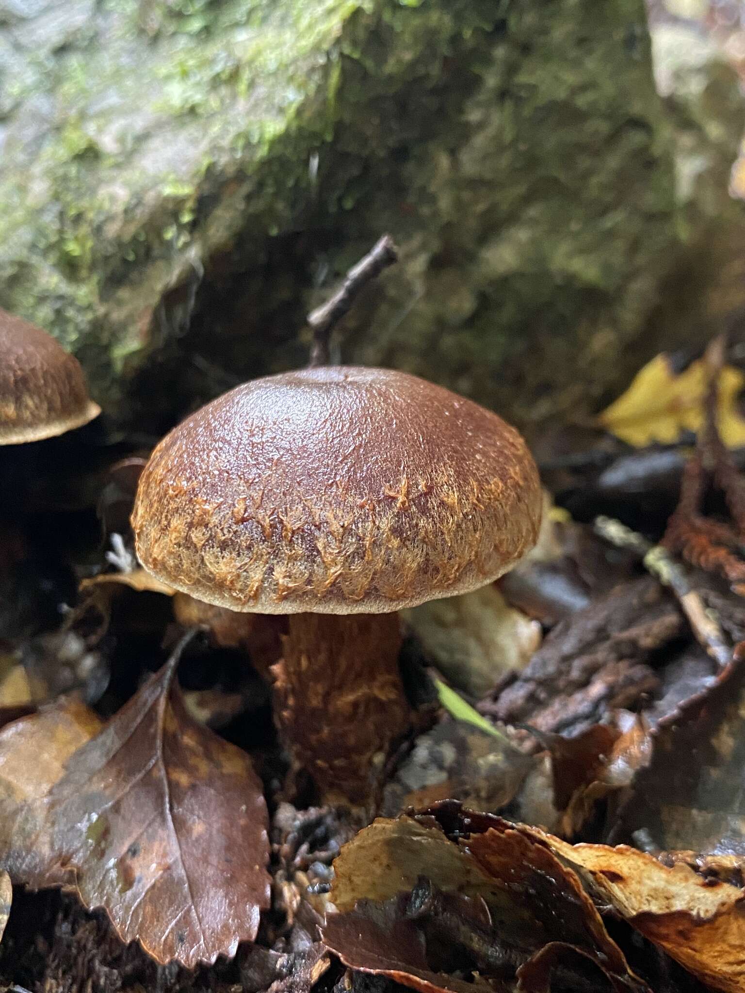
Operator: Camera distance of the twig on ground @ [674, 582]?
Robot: 0.116 metres
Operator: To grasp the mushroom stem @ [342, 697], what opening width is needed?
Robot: 0.015 metres
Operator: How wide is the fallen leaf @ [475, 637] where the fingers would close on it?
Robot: 0.018 metres
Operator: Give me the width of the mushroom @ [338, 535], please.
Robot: 0.041 metres
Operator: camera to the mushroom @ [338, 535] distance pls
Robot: 0.078 metres
